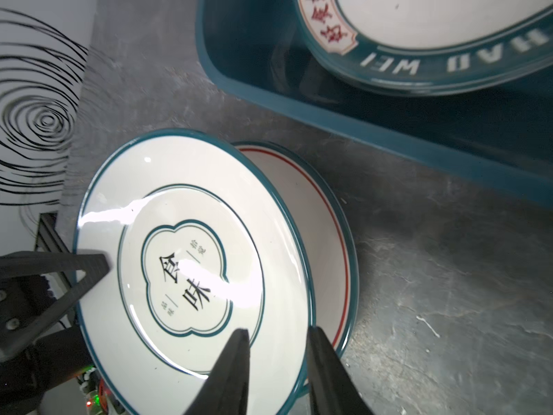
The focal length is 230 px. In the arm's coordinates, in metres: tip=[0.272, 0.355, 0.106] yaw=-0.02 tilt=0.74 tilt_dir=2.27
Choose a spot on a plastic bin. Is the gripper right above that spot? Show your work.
Plastic bin: pixel (524, 136)
Going straight down, the gripper lands at: (302, 313)
Error right in the picture ≈ 0.104 m
Error up in the picture ≈ 0.086 m
Picture right, in the arm's axes = (cos(yaw), sin(yaw)) = (cos(-0.02), sin(-0.02)) = (1.000, -0.020)
Picture up, in the arm's axes = (-sin(yaw), cos(yaw)) = (0.020, 1.000)
Move = error right * picture right + error up * picture up = 0.104 * (1.000, -0.020) + 0.086 * (0.020, 1.000) = (0.106, 0.084) m
Goal = tip + move = (0.272, 0.355) + (0.106, 0.084) = (0.378, 0.439) m
Length of the move = sqrt(0.106^2 + 0.084^2) = 0.135 m
Lined up (within 0.02 m)? 0.135 >= 0.02, so no
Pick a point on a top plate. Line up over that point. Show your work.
Top plate: pixel (404, 46)
Going straight down, the gripper lands at: (302, 313)
Error right in the picture ≈ 0.051 m
Error up in the picture ≈ 0.138 m
Picture right, in the arm's axes = (cos(yaw), sin(yaw)) = (cos(-0.02), sin(-0.02)) = (1.000, -0.020)
Picture up, in the arm's axes = (-sin(yaw), cos(yaw)) = (0.020, 1.000)
Move = error right * picture right + error up * picture up = 0.051 * (1.000, -0.020) + 0.138 * (0.020, 1.000) = (0.054, 0.137) m
Goal = tip + move = (0.272, 0.355) + (0.054, 0.137) = (0.326, 0.492) m
Length of the move = sqrt(0.054^2 + 0.137^2) = 0.147 m
Already lined up (within 0.02 m)? 0.147 >= 0.02, so no
